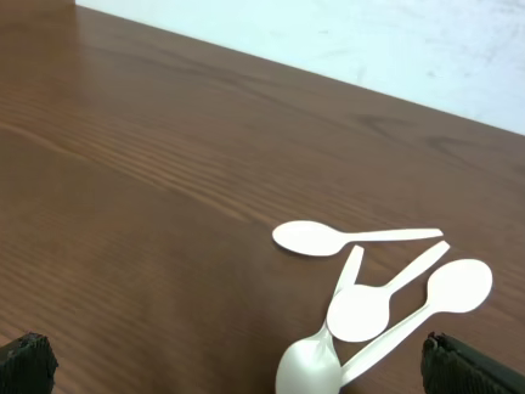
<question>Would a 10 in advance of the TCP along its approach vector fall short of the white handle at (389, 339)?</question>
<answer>nope</answer>
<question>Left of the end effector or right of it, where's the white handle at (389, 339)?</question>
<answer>right</answer>
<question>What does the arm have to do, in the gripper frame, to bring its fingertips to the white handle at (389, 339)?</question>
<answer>4.2 in right; 4.7 in down; 5.2 in forward</answer>
